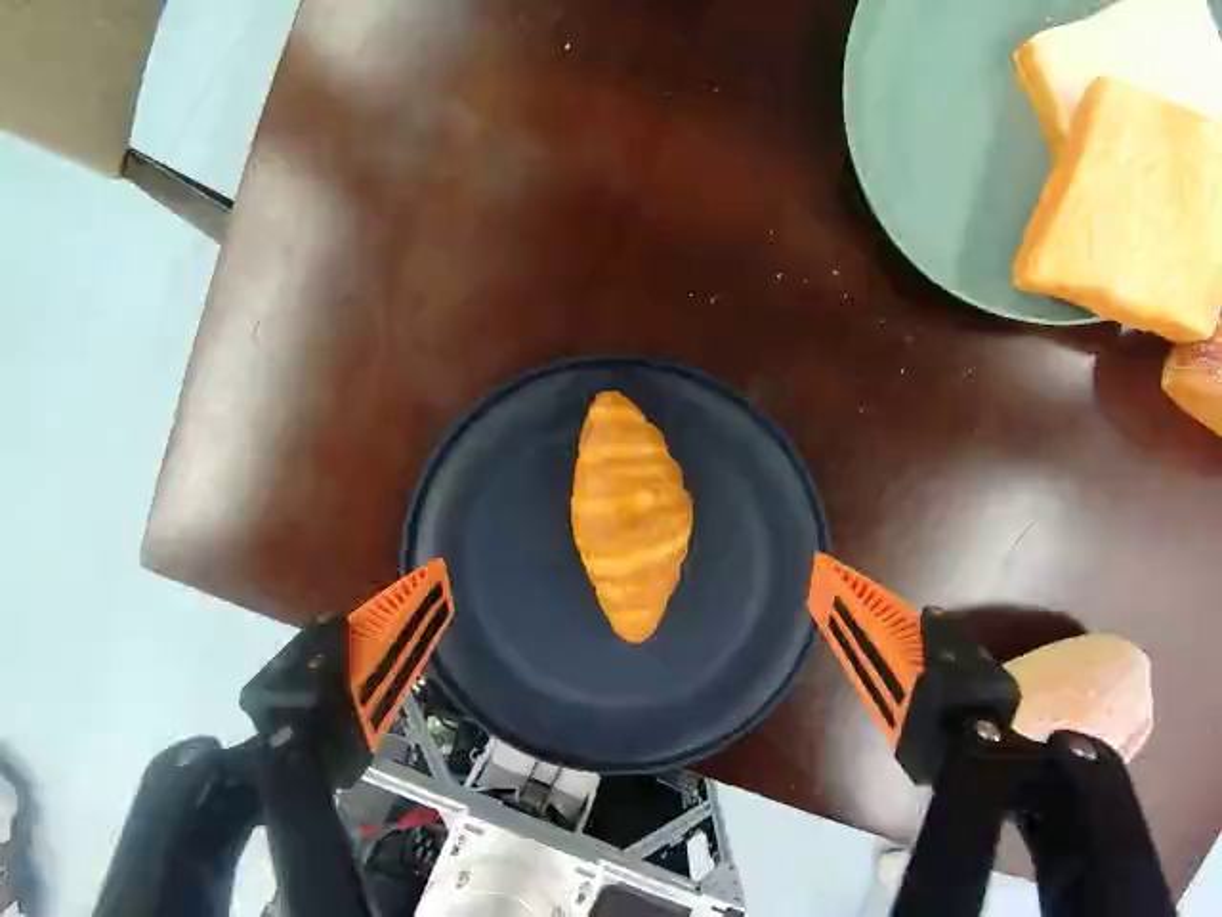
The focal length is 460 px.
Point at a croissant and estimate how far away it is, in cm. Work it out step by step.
Position in the image: (631, 516)
Edge pixels: (632, 400), (632, 642)
Size in pixels = 642 - 400 = 242 px
Actual size ≈ 13.5 cm
Distance from the camera = focal length × actual size / size in pixels = 460 × 13.5 / 242 = 25.7 cm
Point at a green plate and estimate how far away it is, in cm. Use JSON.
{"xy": [936, 172], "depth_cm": 25.9}
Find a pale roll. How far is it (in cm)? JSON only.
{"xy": [1091, 690], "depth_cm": 23.9}
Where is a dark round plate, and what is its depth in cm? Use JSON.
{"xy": [506, 660], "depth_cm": 29.1}
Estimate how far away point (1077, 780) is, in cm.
9.2
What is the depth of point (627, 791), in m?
0.702
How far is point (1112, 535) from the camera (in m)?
0.286
